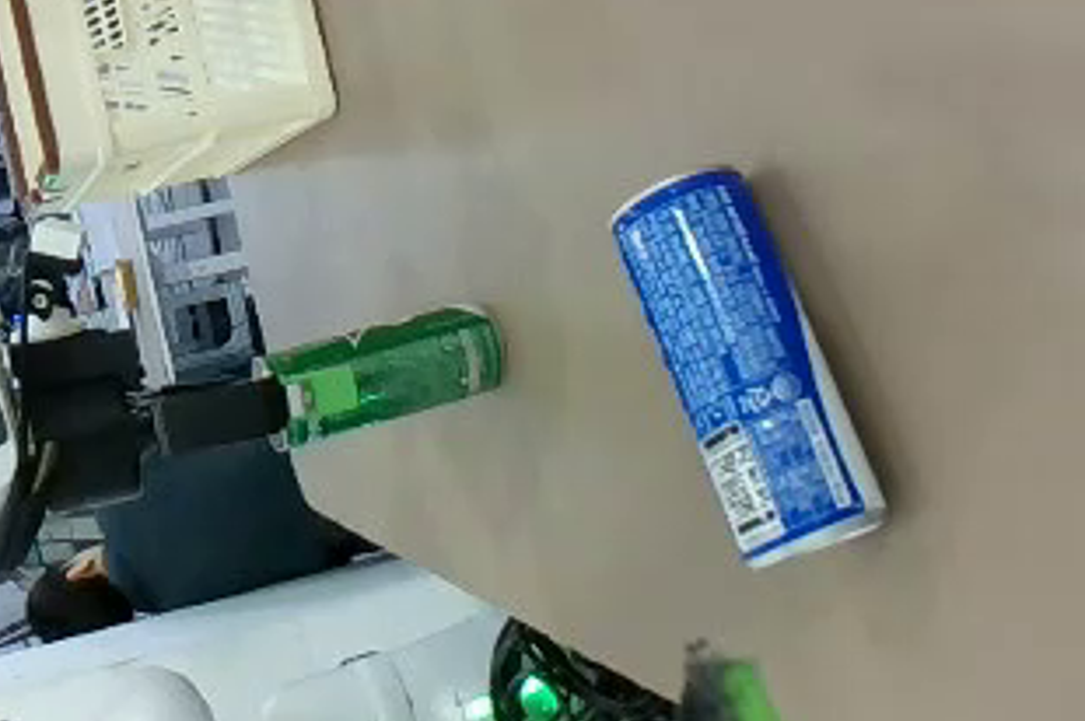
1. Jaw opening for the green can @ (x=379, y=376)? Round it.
Roughly 5 cm.
